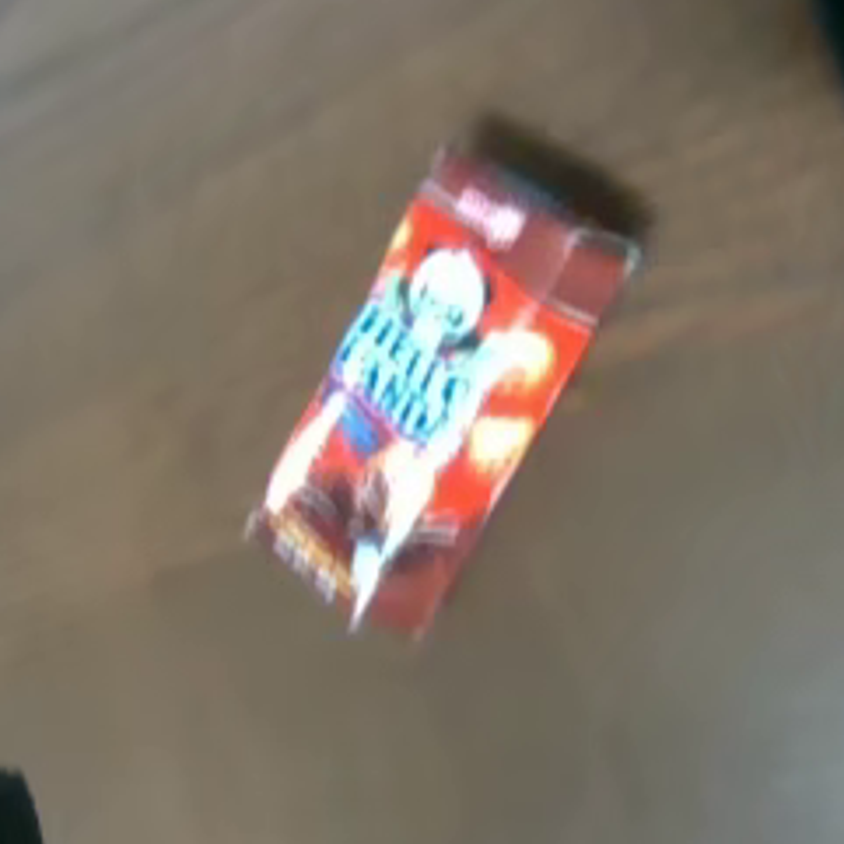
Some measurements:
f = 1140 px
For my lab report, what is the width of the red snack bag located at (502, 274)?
About 68 millimeters, judging by the image.

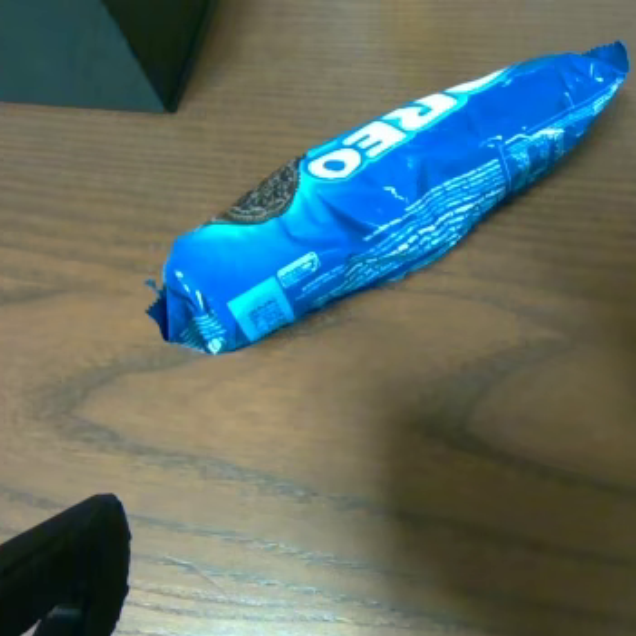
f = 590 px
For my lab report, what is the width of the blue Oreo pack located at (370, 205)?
About 52 millimeters, judging by the image.

